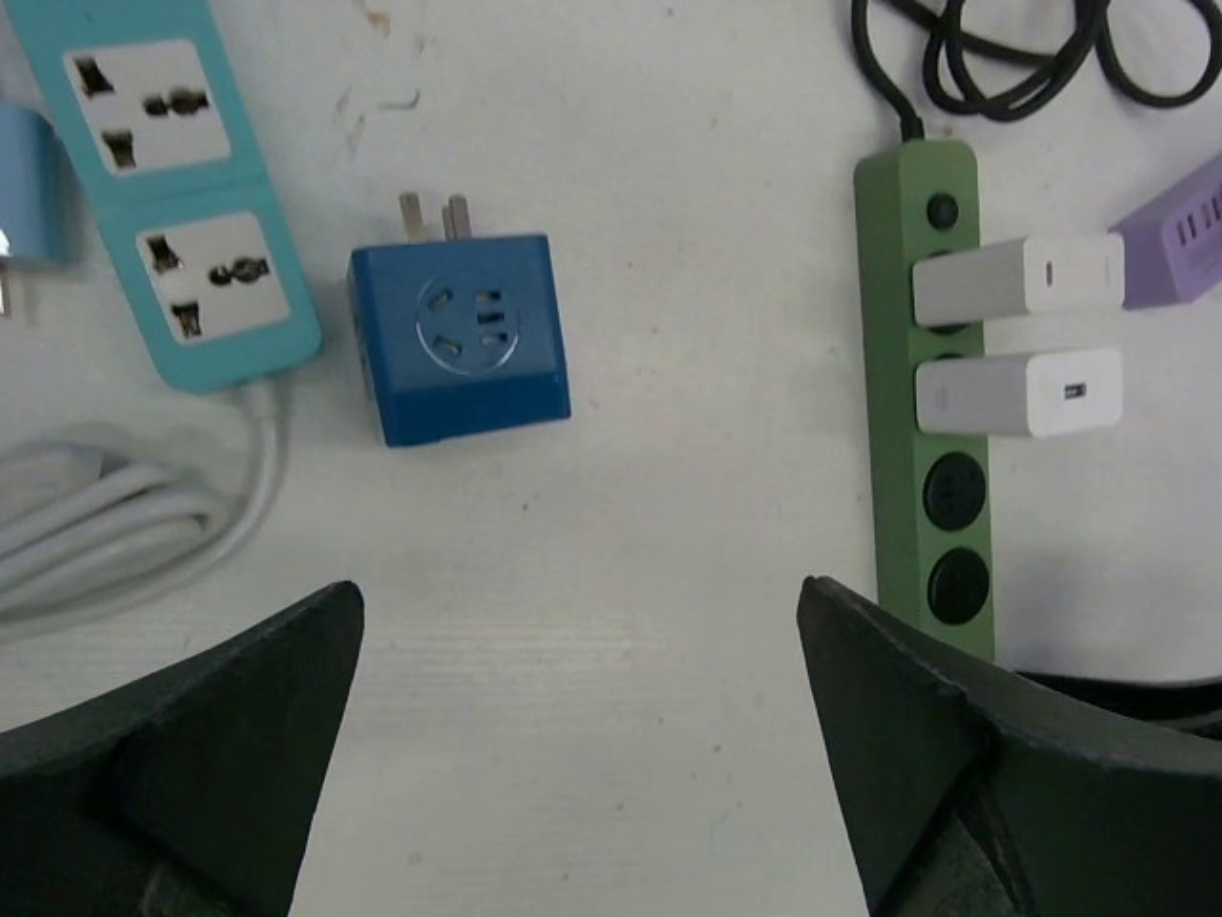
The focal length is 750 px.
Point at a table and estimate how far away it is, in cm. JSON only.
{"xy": [631, 574], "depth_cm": 31.4}
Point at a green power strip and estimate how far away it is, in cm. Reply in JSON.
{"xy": [892, 421], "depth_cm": 33.8}
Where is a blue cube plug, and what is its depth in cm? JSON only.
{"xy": [459, 337], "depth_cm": 22.1}
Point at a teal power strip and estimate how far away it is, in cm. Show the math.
Location: (188, 191)
Opposite edges: (90, 208), (254, 139)
Span in pixels = √((254 - 90)² + (208 - 139)²) = 178 px
Real span ≈ 4.9 cm
Distance = focal length × real span / span in pixels = 750 × 4.9 / 178 = 20.6 cm
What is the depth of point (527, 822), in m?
0.31
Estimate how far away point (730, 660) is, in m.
0.34
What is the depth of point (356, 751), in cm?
27.8
